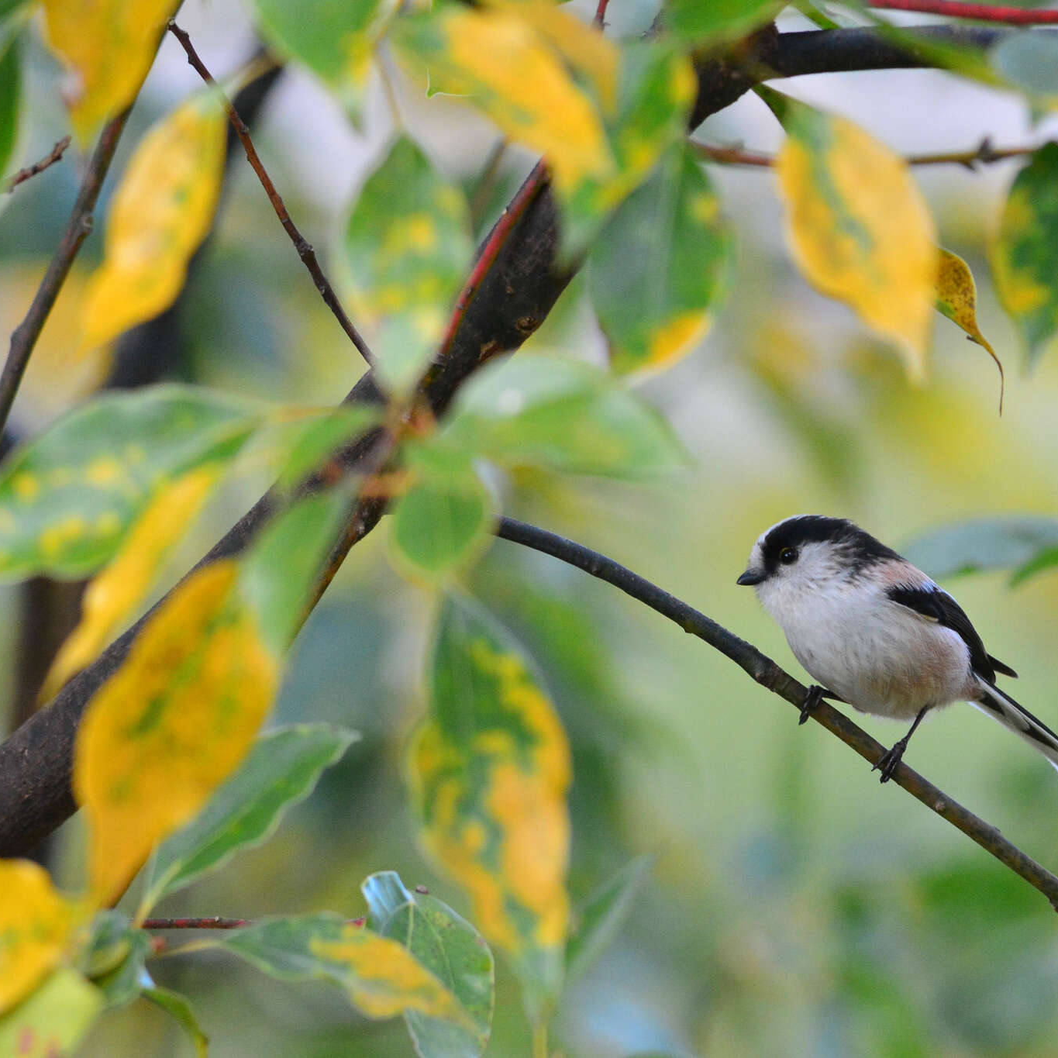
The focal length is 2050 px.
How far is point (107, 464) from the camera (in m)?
0.377
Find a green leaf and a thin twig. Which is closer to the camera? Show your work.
Green leaf: at (495, 794), depth ≈ 38.8 cm
Thin twig: at (872, 754), depth ≈ 59.7 cm
Comparison: 38.8 < 59.7
Answer: green leaf
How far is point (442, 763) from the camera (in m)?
0.389
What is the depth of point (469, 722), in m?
0.391
